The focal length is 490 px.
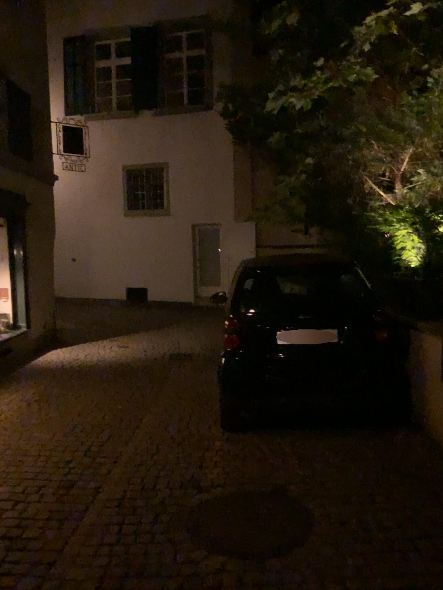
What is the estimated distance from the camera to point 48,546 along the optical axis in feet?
8.84

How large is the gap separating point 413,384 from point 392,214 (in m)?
1.55

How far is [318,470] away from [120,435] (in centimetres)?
179

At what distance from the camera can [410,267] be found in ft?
15.0

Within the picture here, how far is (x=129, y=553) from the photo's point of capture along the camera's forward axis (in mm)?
2611

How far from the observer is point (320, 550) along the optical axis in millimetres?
2549

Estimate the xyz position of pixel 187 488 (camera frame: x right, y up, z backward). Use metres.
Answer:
(-0.23, -1.34, -3.30)

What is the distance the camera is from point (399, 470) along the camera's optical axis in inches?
133

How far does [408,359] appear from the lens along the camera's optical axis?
448 centimetres

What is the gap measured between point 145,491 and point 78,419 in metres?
1.66

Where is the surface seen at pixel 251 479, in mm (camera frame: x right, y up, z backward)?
(214, -1318, -3387)

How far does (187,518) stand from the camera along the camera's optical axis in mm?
2918

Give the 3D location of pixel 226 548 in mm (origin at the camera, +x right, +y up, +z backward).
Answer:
(30, -1380, -2604)

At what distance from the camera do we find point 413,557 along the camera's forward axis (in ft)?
8.02

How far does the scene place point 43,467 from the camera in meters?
3.67
